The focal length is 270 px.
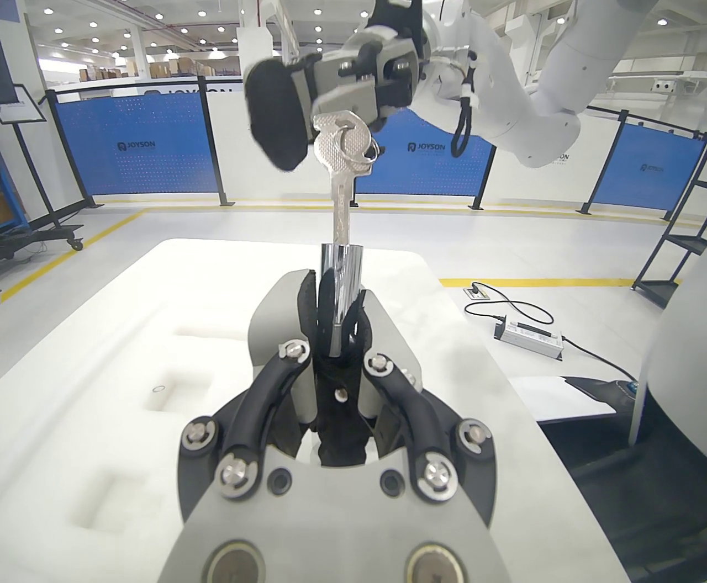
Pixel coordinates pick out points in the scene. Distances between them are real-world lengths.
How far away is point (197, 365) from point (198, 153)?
119.90 inches

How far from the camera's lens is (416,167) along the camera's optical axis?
2.786 metres

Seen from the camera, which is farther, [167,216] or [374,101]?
[167,216]

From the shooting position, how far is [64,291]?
147.1 cm

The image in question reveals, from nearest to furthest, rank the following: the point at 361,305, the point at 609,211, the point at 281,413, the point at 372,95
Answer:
the point at 281,413
the point at 361,305
the point at 372,95
the point at 609,211

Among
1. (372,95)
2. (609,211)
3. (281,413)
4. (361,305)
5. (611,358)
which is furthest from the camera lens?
(609,211)

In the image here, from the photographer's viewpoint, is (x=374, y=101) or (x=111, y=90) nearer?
(x=374, y=101)

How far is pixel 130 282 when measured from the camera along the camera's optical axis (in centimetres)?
44.0

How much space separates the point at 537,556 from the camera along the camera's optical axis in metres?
0.176

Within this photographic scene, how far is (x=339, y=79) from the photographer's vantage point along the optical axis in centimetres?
14.5

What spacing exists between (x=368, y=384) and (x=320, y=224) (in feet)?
8.213

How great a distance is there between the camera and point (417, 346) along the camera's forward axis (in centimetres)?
36.4

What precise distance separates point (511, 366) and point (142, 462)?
1.292 meters

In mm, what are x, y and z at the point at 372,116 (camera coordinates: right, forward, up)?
(21, 158, 110)

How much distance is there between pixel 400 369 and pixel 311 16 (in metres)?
6.174

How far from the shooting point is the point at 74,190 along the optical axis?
2639 mm

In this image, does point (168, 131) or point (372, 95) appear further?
point (168, 131)

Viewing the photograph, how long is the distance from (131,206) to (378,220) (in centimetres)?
275.4

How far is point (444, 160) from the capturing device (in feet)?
9.014

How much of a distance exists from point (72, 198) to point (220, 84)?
1.975 meters

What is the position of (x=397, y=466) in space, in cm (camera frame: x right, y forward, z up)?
(1.4, 6.1, -4.0)

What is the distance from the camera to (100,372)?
0.817 ft

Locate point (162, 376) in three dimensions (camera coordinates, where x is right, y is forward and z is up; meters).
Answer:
(-0.173, 0.255, -0.079)
